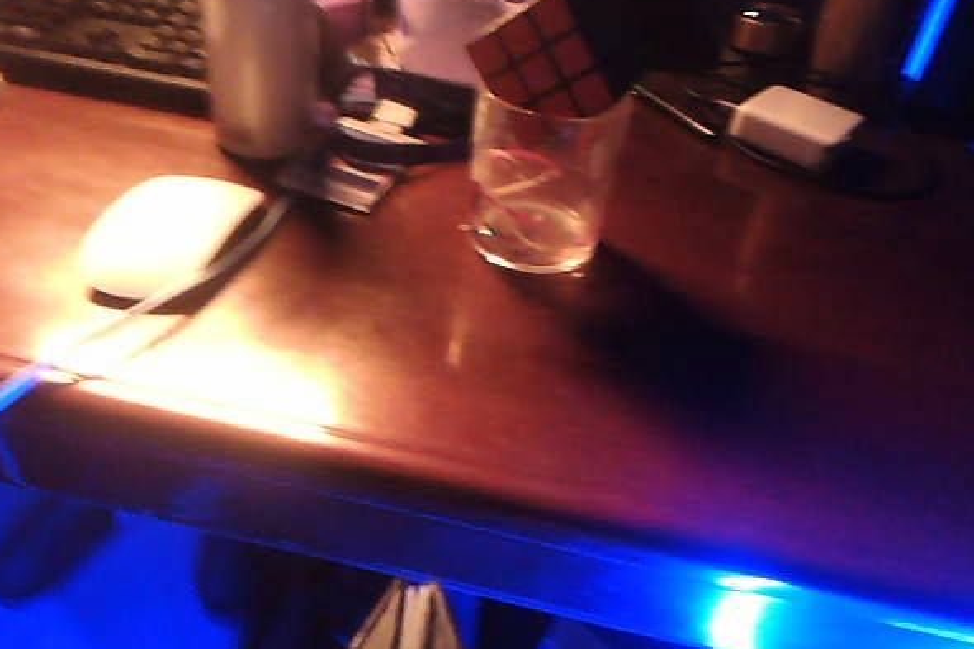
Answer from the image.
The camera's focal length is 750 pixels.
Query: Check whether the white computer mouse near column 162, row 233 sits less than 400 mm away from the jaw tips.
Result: yes
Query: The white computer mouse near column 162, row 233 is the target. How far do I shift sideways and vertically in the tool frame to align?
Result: 154 mm left and 74 mm down
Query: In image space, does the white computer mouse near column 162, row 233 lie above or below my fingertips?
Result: above
